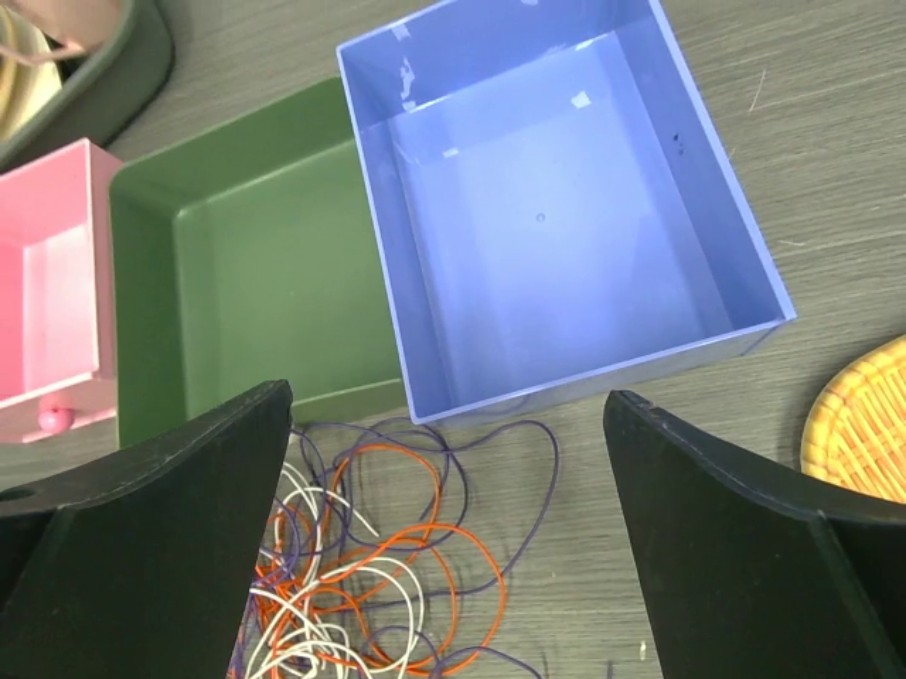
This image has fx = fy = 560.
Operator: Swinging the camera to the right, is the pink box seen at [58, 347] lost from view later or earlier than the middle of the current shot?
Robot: earlier
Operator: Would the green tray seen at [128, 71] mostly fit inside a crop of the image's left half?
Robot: yes
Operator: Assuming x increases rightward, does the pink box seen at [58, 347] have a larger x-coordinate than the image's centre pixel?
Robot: no
